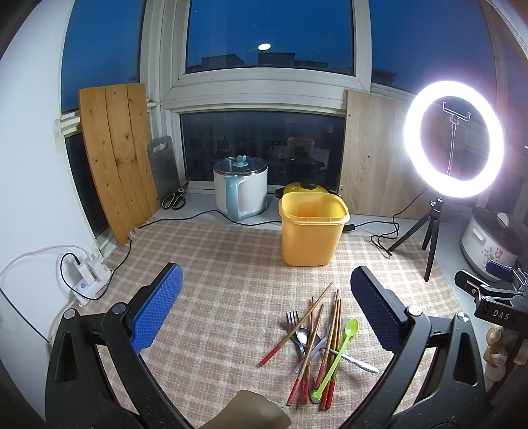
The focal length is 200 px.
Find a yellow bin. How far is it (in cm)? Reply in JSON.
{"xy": [317, 224], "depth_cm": 37.7}
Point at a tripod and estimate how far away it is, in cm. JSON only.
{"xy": [433, 216], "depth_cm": 37.4}
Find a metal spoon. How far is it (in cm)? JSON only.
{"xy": [303, 332], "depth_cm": 30.4}
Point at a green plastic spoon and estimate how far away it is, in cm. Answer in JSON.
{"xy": [350, 329], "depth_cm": 30.1}
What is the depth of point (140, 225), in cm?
56.5
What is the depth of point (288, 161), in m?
0.75
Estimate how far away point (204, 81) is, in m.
0.57
